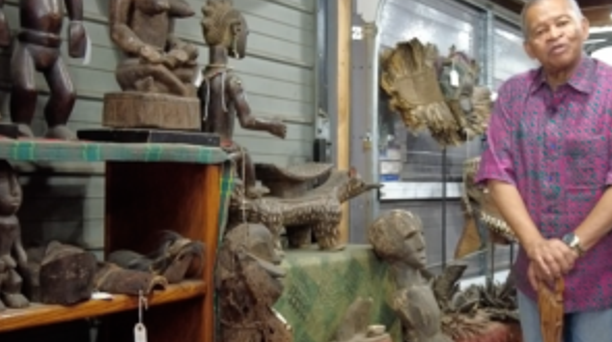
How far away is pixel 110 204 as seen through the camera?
2975 millimetres

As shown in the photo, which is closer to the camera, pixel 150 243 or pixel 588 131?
pixel 588 131

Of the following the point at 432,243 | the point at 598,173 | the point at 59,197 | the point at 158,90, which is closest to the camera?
the point at 598,173

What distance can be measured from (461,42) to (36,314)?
183 inches

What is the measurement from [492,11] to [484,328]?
363 centimetres

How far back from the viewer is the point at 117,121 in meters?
2.53

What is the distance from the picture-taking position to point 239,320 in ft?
8.09

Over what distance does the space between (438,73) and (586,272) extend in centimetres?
273

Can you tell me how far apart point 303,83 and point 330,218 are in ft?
4.49

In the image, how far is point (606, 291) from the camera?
7.18 feet

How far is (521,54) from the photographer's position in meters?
7.43

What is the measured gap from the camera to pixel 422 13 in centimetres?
558

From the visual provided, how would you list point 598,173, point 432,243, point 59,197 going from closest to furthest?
point 598,173
point 59,197
point 432,243

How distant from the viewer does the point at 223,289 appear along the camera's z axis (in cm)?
249

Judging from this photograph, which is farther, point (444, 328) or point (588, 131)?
point (444, 328)

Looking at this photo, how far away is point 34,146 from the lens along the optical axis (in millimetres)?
2126

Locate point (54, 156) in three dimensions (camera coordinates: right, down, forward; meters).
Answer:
(-0.66, -0.04, 2.16)

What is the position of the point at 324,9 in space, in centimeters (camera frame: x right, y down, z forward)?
(12, -93, 453)

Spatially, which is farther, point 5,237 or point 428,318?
point 428,318

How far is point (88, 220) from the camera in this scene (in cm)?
324

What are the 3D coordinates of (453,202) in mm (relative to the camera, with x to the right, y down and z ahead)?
(1165, 245, 6038)

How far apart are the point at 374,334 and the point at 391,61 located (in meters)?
2.32

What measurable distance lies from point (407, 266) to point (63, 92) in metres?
1.42
